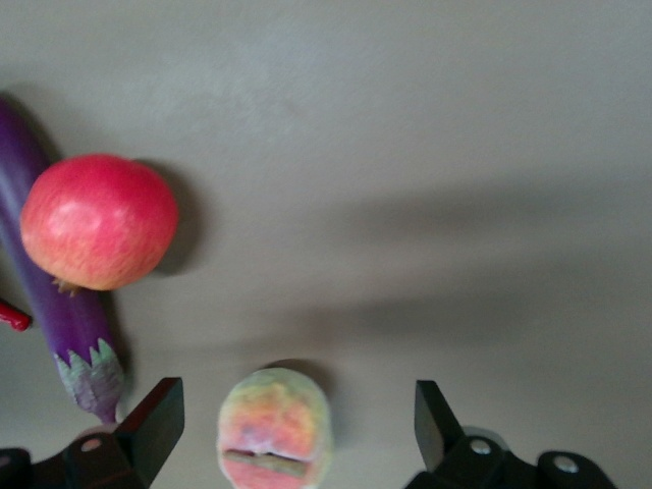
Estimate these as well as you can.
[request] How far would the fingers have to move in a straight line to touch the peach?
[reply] 3.5 in
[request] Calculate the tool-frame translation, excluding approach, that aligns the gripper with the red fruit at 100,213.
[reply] left by 4.1 in, then up by 2.8 in
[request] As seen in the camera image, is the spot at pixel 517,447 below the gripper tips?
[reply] yes
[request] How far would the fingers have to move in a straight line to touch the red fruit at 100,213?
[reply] 5.3 in
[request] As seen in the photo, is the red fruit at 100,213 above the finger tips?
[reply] yes
